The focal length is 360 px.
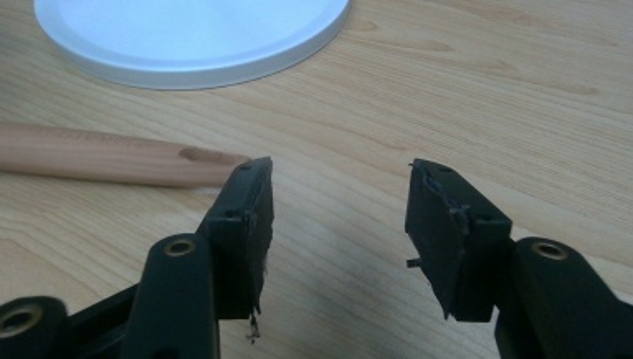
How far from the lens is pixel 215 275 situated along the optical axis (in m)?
0.074

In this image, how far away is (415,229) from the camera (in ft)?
0.328

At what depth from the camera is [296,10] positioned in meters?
0.222

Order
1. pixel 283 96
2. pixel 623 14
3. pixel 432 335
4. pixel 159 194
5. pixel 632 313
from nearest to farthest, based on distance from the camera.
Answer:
pixel 632 313, pixel 432 335, pixel 159 194, pixel 283 96, pixel 623 14

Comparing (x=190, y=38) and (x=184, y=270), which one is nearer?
(x=184, y=270)

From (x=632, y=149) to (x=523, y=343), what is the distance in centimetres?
17.3

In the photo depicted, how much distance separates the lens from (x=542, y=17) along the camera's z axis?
251 mm

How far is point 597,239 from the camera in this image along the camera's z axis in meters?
0.153

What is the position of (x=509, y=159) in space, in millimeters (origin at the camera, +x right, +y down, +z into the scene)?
(93, -10, 175)

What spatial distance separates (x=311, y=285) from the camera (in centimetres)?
13.4

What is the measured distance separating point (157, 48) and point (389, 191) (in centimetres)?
14.8

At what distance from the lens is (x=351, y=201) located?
0.156 meters

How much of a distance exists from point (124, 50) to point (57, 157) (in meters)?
0.082

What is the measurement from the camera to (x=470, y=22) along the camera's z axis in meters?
0.243

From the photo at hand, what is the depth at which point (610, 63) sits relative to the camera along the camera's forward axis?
0.736 ft

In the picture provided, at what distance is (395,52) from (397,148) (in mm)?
77

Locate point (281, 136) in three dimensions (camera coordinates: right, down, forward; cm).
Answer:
(-1.7, -2.1, 17.5)

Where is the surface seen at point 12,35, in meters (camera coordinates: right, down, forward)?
(-0.187, -0.089, 0.211)

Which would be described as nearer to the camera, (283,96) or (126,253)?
(126,253)

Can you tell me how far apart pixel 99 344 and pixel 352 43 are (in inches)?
8.09

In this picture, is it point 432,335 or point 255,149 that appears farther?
point 255,149

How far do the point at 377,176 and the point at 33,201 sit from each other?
0.149 metres

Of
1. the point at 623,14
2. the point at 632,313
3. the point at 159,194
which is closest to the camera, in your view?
the point at 632,313
